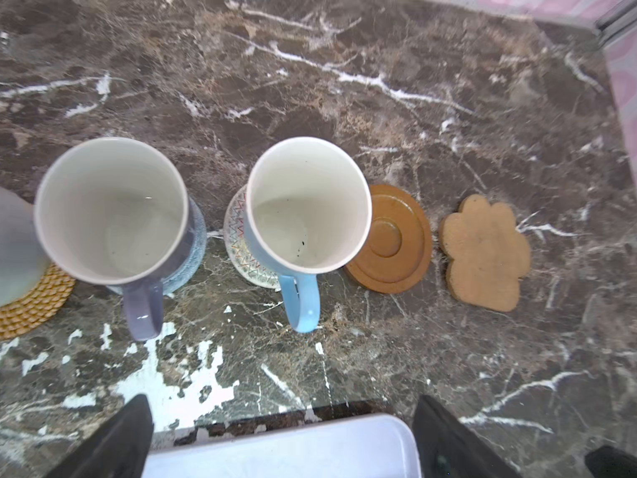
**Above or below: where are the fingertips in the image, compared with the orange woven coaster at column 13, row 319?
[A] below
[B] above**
A

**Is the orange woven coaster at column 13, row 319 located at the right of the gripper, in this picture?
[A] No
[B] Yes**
A

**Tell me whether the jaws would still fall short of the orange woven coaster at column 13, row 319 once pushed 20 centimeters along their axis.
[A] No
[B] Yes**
A

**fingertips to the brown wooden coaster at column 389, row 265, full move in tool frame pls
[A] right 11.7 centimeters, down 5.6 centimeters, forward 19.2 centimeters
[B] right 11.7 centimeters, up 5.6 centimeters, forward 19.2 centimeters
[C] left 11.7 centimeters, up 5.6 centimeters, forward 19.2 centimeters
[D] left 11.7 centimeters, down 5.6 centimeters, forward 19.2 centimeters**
A

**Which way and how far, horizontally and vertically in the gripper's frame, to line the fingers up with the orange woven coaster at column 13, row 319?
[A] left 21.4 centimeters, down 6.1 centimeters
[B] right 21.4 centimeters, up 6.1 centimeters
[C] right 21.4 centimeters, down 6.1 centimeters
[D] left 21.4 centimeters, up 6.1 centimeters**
A

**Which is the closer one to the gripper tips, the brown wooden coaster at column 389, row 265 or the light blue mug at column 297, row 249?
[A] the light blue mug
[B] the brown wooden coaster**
A

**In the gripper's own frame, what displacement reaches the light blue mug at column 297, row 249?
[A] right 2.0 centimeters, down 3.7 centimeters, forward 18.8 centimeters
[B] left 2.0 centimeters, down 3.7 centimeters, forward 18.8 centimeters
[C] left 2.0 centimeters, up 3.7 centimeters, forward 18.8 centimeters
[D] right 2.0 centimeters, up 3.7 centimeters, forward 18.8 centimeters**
A

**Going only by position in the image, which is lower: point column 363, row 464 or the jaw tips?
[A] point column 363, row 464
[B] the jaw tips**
A

